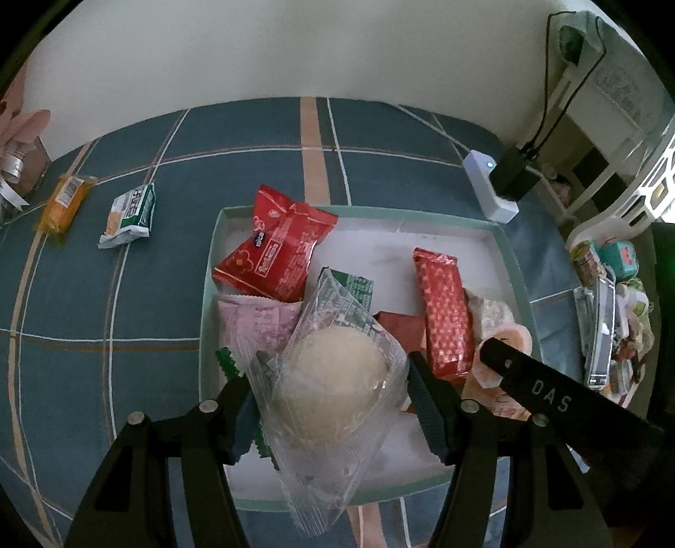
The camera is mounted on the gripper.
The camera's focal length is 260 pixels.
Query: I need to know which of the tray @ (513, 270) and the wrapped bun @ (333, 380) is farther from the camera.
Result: tray
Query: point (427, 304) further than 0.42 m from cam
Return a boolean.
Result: false
